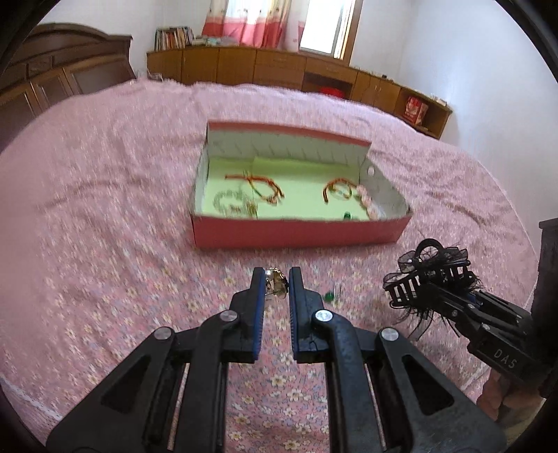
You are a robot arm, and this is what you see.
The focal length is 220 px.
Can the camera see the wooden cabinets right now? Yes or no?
Yes.
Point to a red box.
(296,237)
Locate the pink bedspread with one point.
(104,208)
